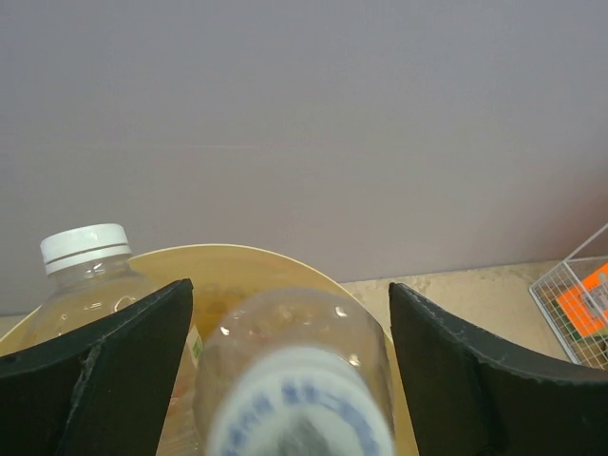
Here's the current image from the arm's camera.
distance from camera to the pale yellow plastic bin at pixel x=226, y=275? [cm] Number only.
26.9
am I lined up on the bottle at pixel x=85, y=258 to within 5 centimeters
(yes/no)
no
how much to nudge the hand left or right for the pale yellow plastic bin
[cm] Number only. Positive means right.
-5.2
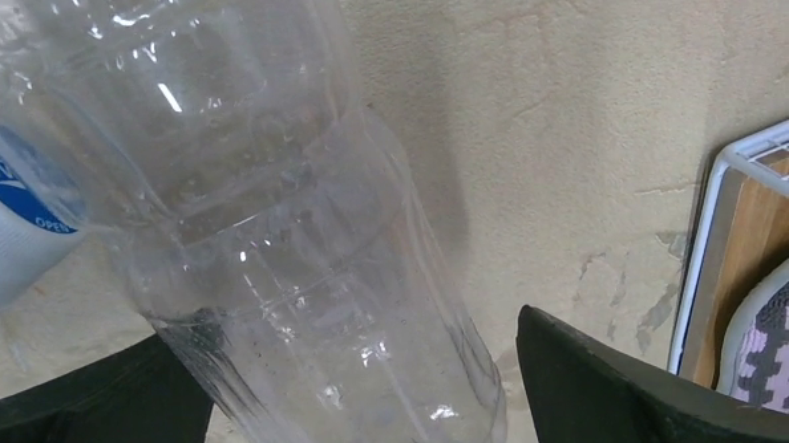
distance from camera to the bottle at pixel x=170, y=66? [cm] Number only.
11.7
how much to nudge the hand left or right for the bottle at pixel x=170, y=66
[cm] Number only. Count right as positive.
-4.5
